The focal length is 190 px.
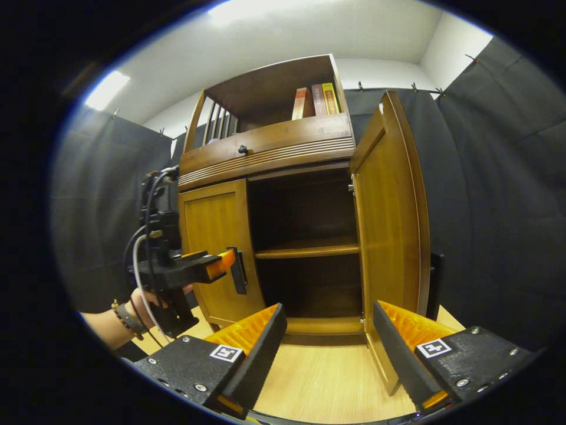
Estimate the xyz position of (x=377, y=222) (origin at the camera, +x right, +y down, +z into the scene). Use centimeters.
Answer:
(13.6, 1.6, 25.0)

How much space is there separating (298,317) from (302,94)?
985 millimetres

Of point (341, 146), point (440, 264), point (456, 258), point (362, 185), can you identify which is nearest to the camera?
point (440, 264)

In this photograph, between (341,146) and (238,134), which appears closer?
(341,146)

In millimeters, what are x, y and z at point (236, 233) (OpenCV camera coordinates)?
(-133, 65, 517)

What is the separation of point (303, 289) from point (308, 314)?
256 mm

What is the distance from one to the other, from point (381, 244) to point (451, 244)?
0.855 m

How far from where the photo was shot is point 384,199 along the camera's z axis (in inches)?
7.91

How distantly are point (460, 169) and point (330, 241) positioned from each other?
0.890 meters

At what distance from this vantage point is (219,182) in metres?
0.541

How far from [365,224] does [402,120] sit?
9.85 inches

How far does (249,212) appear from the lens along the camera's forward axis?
50.9 cm

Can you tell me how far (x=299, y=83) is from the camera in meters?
0.687

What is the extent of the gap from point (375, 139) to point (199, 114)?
802 mm

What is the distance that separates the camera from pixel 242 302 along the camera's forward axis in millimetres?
516

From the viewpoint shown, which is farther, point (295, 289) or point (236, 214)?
point (295, 289)

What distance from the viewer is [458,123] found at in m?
0.616

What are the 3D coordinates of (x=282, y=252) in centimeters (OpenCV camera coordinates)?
(-0.3, 11.7, 48.2)

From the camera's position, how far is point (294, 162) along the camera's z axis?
456mm

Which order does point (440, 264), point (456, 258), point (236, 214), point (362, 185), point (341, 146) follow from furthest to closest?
1. point (456, 258)
2. point (236, 214)
3. point (341, 146)
4. point (362, 185)
5. point (440, 264)

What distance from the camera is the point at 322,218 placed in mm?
824

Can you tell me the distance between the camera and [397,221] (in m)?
0.166

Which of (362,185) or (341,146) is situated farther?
(341,146)
